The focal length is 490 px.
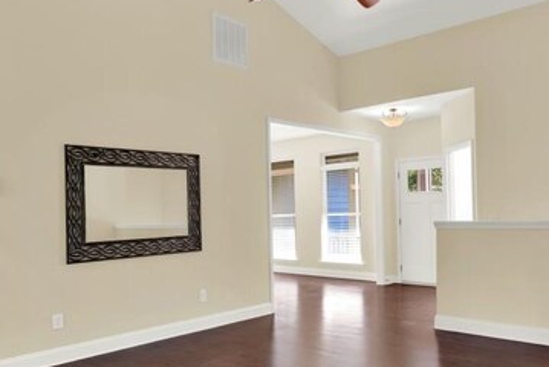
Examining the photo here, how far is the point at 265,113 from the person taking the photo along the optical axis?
19.8 feet

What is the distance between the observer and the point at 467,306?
16.7 ft

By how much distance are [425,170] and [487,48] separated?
2.75m

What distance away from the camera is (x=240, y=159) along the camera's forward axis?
5.73m

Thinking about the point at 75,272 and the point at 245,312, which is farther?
the point at 245,312

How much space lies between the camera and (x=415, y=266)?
8.28 metres

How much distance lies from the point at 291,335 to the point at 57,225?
2497mm

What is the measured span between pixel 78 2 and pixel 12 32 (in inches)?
27.0

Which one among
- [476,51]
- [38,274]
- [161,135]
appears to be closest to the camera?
[38,274]

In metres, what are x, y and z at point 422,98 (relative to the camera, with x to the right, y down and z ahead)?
(1.90, -1.08, 6.50)

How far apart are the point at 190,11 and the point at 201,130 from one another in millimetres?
1258

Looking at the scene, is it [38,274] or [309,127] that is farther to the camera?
[309,127]

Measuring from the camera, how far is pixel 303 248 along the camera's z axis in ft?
31.4

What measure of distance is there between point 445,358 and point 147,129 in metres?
3.44

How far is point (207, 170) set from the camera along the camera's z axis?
5.36m

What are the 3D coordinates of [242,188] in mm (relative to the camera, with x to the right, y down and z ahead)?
(-382, 70, 5728)

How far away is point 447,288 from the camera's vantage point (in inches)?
205

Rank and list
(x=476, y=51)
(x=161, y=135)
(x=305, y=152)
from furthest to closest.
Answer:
(x=305, y=152)
(x=476, y=51)
(x=161, y=135)

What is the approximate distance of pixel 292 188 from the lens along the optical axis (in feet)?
32.2

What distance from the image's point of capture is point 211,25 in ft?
18.1

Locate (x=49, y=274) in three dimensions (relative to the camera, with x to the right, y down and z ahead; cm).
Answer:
(-190, 77, 404)

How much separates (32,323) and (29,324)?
27 millimetres

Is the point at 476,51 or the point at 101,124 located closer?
the point at 101,124
